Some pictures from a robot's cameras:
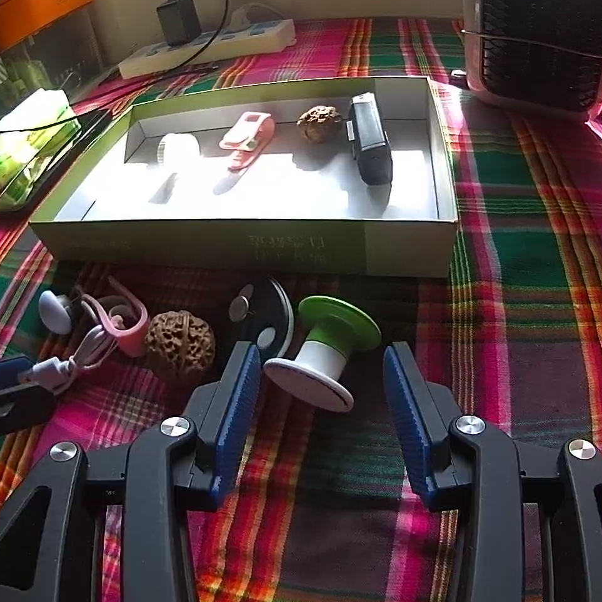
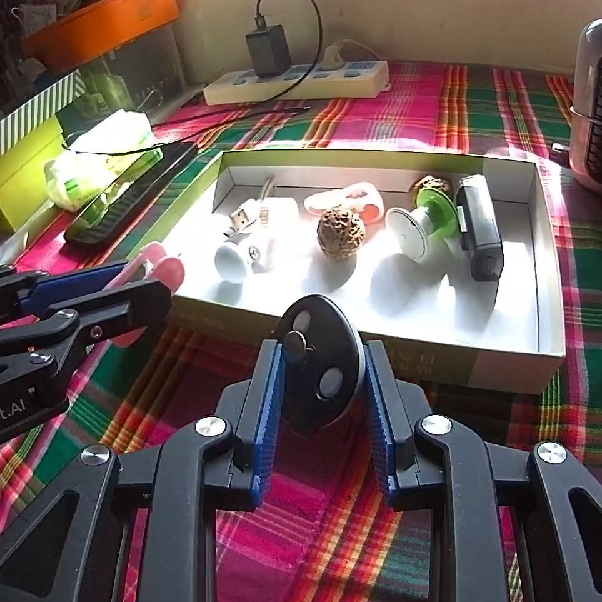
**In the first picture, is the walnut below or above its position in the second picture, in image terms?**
Below

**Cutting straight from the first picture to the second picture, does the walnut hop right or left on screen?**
Right

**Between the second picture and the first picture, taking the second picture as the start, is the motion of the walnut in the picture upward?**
No

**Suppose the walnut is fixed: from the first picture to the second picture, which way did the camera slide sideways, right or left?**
Left

